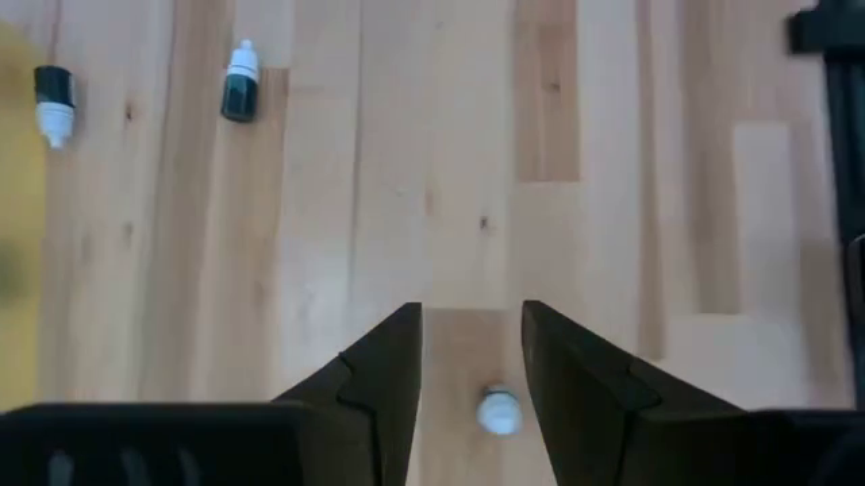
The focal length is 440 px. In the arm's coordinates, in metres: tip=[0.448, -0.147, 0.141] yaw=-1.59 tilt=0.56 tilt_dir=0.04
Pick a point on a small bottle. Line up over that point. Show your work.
Small bottle: pixel (241, 76)
Where the gripper would land: (462, 333)
Gap right in the image ≈ -0.128 m
Gap up in the image ≈ 0.147 m
Image right, in the arm's axes = (cos(yaw), sin(yaw)) = (cos(-1.59), sin(-1.59)) = (-0.019, -1.000)
Image up, in the arm's axes = (-sin(yaw), cos(yaw)) = (1.000, -0.019)
Move = gap right · image right + gap up · image up = -0.128 · (-0.019, -1.000) + 0.147 · (1.000, -0.019) = (0.149, 0.125) m
Goal = tip + move = (0.448, -0.147) + (0.149, 0.125) = (0.597, -0.022) m
Length of the move = √(0.149² + 0.125²) = 0.194 m
Lined up to begin with (within 0.02 m)? 0.194 ≥ 0.02, so no
